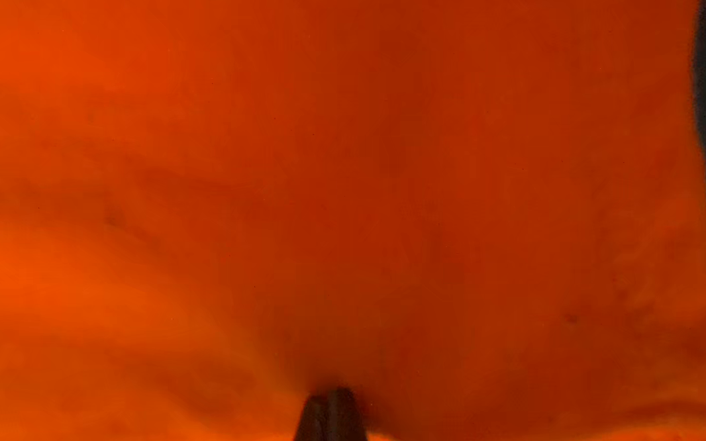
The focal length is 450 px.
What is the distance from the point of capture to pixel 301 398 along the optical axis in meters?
0.102

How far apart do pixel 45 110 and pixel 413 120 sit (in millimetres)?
73

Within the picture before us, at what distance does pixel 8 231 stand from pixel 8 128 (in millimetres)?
19

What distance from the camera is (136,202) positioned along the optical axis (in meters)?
0.087

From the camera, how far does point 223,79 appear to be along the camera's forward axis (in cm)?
8.3

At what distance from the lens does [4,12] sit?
76mm

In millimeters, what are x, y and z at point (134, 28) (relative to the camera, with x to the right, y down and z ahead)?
(-42, -34, 78)

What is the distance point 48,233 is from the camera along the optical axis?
8.6 centimetres

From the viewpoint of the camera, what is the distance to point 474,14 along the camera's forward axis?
0.270 ft

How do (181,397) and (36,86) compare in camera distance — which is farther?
(181,397)

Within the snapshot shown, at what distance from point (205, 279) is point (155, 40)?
1.82 inches

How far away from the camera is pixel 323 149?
0.089 metres

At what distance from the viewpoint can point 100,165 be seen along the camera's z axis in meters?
0.085

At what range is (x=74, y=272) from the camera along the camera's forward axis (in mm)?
89

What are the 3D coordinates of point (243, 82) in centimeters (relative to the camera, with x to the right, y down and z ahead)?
(-2.2, -2.6, 8.4)

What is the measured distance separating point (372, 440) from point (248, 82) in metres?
0.080

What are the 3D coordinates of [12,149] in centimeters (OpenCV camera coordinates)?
(-6.8, -1.3, 8.3)

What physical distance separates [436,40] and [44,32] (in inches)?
2.93

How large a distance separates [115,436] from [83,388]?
13 mm
